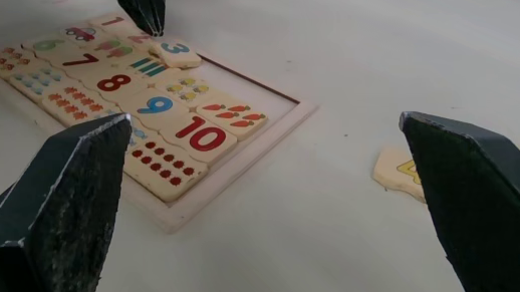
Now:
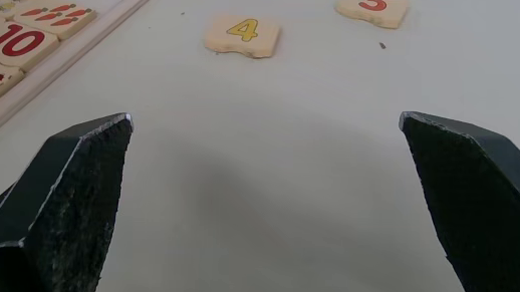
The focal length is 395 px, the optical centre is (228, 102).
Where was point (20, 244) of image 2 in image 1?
on the gripper
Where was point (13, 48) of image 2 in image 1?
[199, 142]
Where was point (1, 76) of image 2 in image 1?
[191, 170]
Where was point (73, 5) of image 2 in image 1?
[248, 107]
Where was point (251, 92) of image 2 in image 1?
[428, 244]
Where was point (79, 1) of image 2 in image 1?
[253, 104]
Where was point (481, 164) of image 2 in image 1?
on the gripper
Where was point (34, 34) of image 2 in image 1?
[216, 131]
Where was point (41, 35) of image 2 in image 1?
[223, 134]
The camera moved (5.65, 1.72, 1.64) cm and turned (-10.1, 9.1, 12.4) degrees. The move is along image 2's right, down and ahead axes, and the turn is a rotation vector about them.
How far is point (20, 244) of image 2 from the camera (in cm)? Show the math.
In image 1: it moves with the camera, so can't triangulate
Estimated depth ≈ 5.5 cm
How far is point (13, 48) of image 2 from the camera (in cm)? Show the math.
In image 1: (199, 142)
Lens distortion: small
Corrected for the turn = (199, 142) rotated by (10.1, -9.1, -12.4) degrees = (137, 85)
Disparity in x = 137 − 13 = 124 px
Pixels from centre = 137 − 228 = -91 px
Depth = (focal length × move right − pixels from centre × move ahead) / disparity = (395 × 5.65 − (-91) × 1.64) / 124 = (2231.75 − (-149.24)) / 124 = 2380.99 / 124 = 19.2 cm
